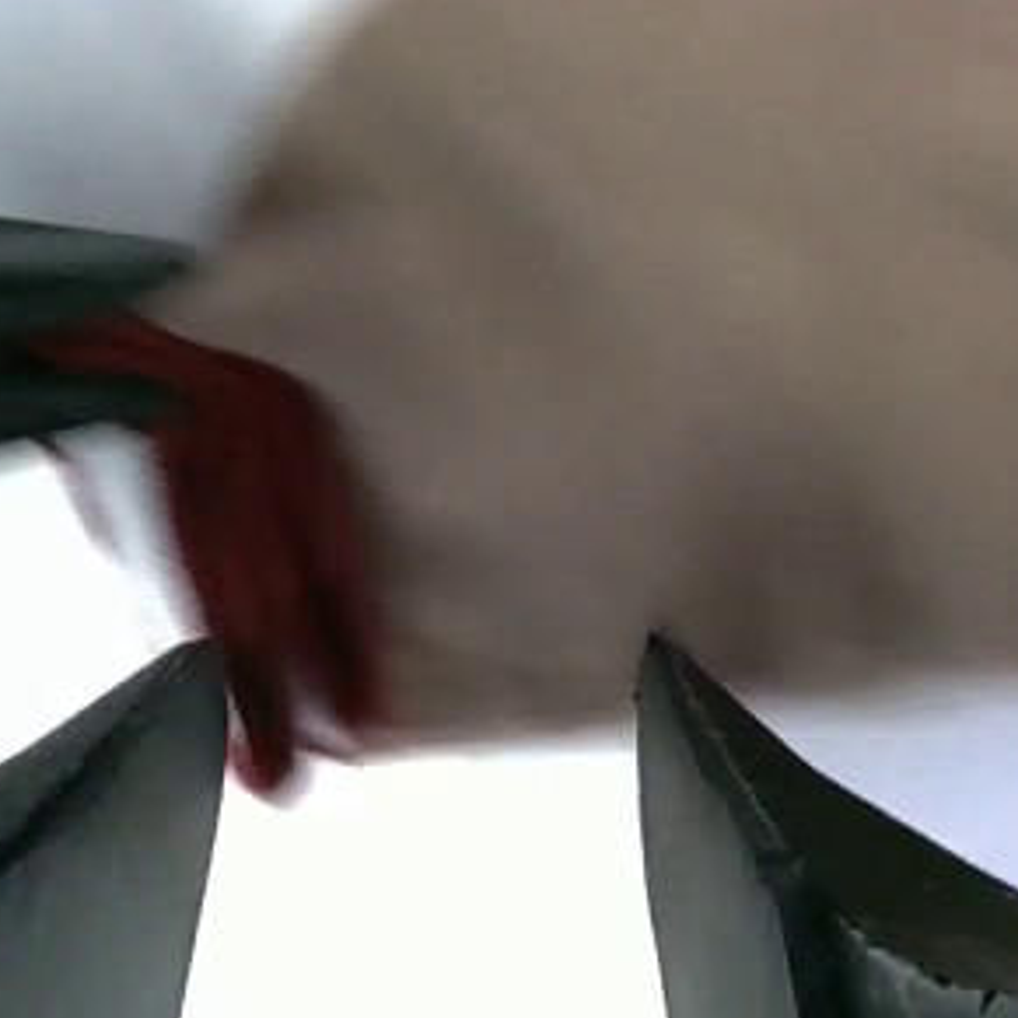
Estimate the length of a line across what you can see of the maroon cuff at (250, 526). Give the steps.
Physical span ≈ 2.4 cm
Edges: (176, 560), (354, 479)
Apparent span = √((354 − 176)² + (560 − 479)²) = 196 px
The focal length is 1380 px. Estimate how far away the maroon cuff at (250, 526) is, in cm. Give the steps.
Distance from the camera = focal length × physical span / apparent span = 1380 × 2.4 / 196 = 16.9 cm
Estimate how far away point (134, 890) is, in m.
0.11
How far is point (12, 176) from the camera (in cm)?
17.1
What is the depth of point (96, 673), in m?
0.23
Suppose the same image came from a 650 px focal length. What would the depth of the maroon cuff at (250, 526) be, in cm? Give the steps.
Distance from the camera = focal length × physical span / apparent span = 650 × 2.4 / 196 = 8.0 cm
